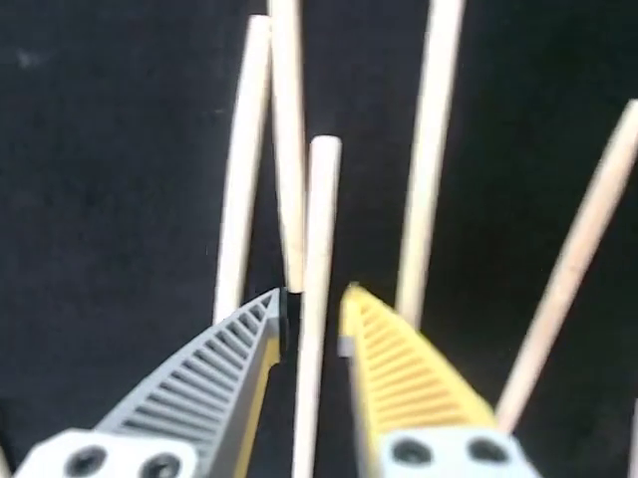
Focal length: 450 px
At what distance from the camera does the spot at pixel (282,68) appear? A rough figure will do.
4 inches

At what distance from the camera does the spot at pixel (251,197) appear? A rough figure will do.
5 inches

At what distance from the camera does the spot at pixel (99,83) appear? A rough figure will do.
4 inches

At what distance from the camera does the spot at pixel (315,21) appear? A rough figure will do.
4 inches

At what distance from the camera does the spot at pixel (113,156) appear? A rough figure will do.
4 inches

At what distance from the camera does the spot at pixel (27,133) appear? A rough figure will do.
4 inches

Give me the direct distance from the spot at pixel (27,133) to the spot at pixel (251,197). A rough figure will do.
2 inches

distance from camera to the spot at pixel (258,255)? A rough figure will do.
5 inches

